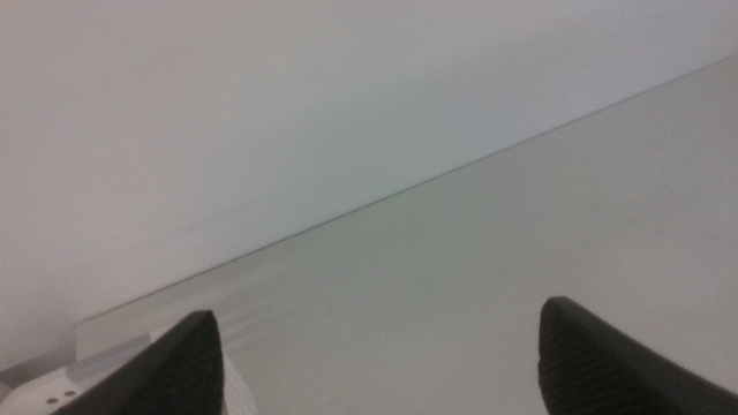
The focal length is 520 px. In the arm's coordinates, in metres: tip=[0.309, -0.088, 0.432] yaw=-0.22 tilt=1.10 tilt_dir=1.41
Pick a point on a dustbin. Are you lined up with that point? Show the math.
Dustbin: at (52, 398)
Where the gripper would land if lowered vertically: below the image
Gap right in the image ~ -0.311 m
Gap up in the image ~ 0.122 m
Image right, in the arm's axes = (cos(yaw), sin(yaw)) = (cos(-0.22), sin(-0.22)) = (0.976, -0.218)
Image up, in the arm's axes = (-sin(yaw), cos(yaw)) = (0.218, 0.976)
Move = gap right * image right + gap up * image up = -0.311 * (0.976, -0.218) + 0.122 * (0.218, 0.976) = (-0.277, 0.187) m
Target = tip + move = (0.309, -0.088) + (-0.277, 0.187) = (0.032, 0.099) m
Length of the move = sqrt((-0.277)**2 + 0.187**2) = 0.334 m
Lined up (within 0.02 m)? 0.334 >= 0.02, so no
